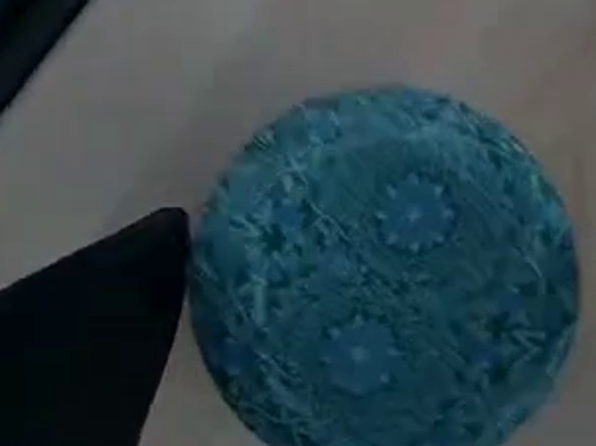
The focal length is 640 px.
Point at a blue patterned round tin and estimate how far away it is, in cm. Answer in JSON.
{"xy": [379, 275], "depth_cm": 9.5}
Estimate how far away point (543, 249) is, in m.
0.097
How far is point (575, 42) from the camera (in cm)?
14.9
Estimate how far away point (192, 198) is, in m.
0.140
